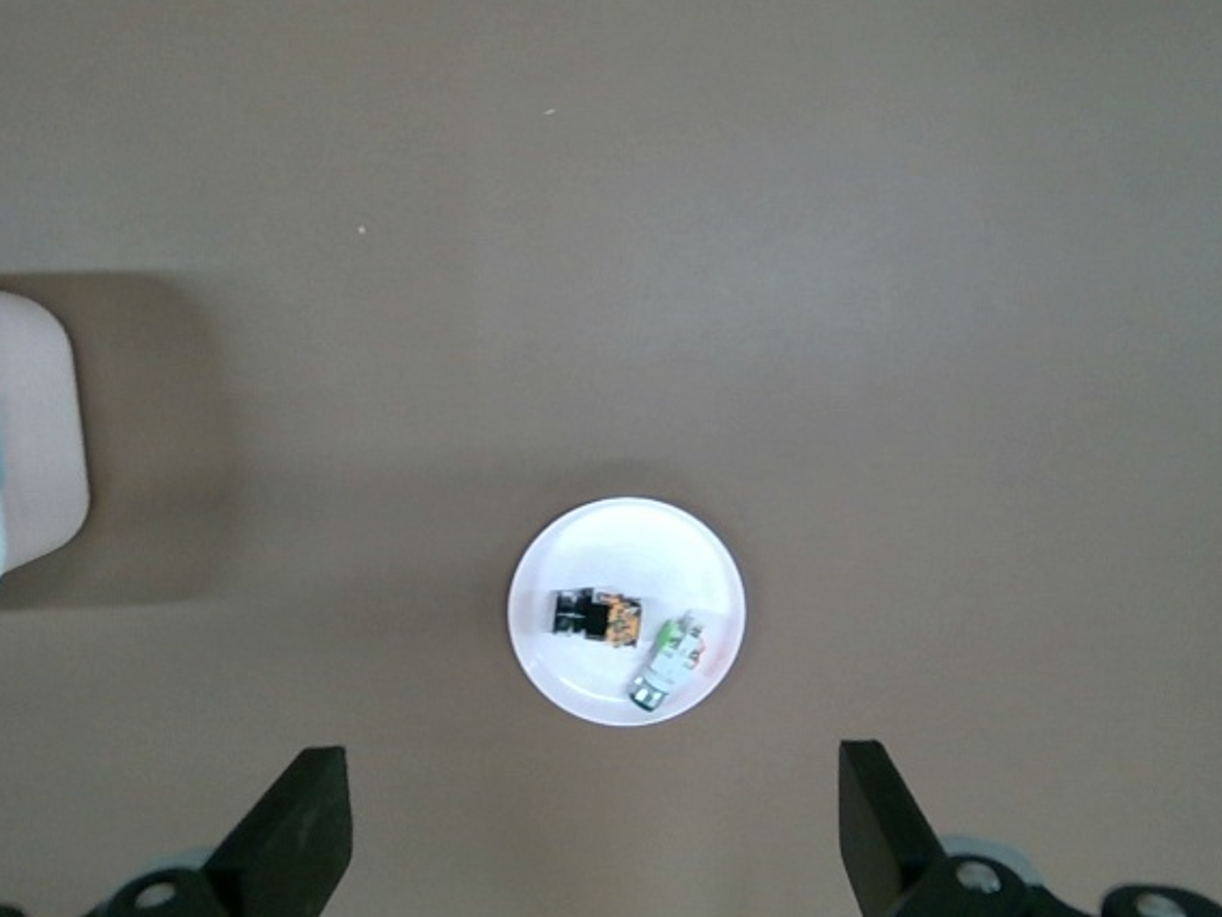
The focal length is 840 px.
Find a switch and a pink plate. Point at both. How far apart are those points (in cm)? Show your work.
Switch: pixel (597, 618), depth ≈ 64.0 cm
Pink plate: pixel (627, 539), depth ≈ 65.7 cm
Gap in the image plane ≈ 6.4 cm
Depth gap = 65.7 - 64.0 = 1.7 cm
Total distance = √(gap in the image plane² + depth gap²) = √(6.4² + 1.7²) = 6.6 cm
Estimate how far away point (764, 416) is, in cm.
65.5
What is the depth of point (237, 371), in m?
0.64
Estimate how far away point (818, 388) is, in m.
0.65
